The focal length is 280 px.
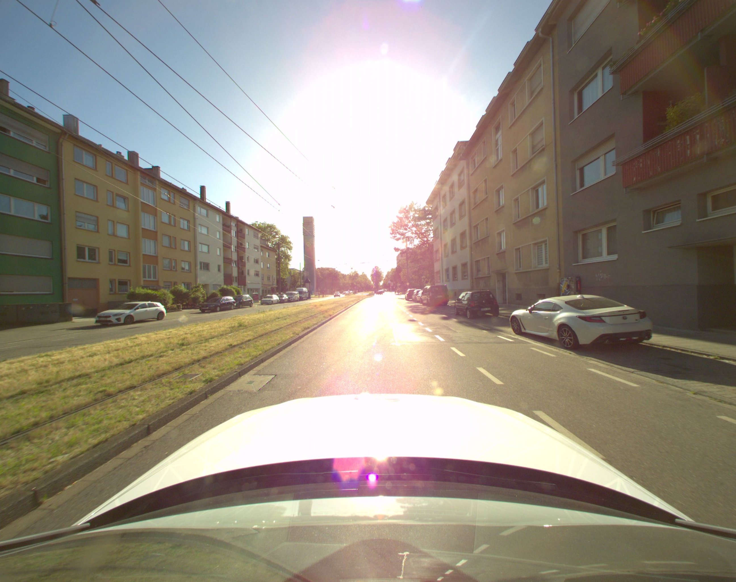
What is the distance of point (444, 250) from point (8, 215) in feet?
128

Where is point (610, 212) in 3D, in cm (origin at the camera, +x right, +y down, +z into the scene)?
(898, -289, 1044)

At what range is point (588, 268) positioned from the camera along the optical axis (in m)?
11.6

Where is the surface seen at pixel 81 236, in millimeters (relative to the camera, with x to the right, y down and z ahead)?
(-25788, -4647, 24380)

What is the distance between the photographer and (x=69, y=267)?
2335cm

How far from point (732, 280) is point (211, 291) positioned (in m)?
43.9

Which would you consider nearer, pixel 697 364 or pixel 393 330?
pixel 697 364

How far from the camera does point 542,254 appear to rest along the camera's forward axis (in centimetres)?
1552

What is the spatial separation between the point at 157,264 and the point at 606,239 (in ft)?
133

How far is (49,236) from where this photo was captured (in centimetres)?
2196

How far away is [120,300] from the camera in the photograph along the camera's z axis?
27809 mm

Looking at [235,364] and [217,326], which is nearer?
[235,364]

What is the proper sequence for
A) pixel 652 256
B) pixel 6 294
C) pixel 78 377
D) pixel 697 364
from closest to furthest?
pixel 78 377
pixel 697 364
pixel 652 256
pixel 6 294

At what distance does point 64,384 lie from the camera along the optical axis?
4.46m

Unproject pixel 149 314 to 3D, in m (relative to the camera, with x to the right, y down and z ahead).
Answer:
(-16.33, 1.77, 20.09)

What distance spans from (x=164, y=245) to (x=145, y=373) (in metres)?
36.9

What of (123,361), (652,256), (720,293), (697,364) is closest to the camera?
(697,364)

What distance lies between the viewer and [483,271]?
77.7ft

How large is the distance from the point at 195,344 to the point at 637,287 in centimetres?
1414

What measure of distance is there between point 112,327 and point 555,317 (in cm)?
2375

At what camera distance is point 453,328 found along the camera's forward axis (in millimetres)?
11451

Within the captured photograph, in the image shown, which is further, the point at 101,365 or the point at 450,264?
the point at 450,264

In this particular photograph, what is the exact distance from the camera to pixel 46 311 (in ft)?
60.2
